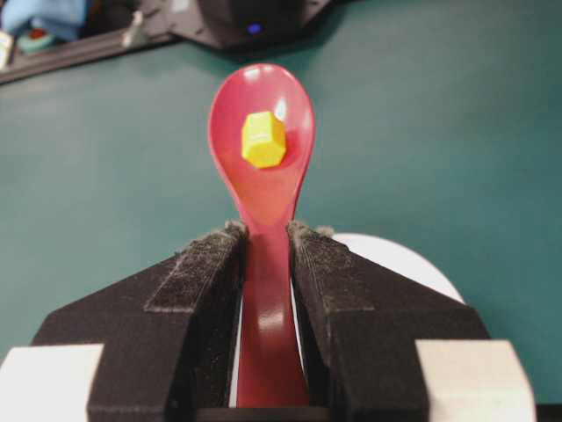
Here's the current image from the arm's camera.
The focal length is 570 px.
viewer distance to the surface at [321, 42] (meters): 0.607
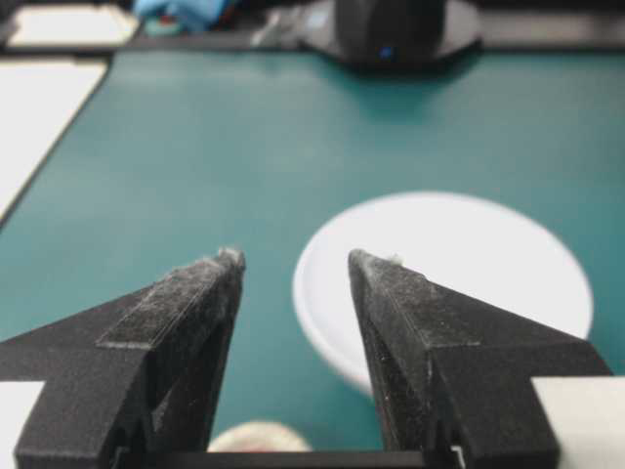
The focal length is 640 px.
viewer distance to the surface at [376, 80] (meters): 0.667
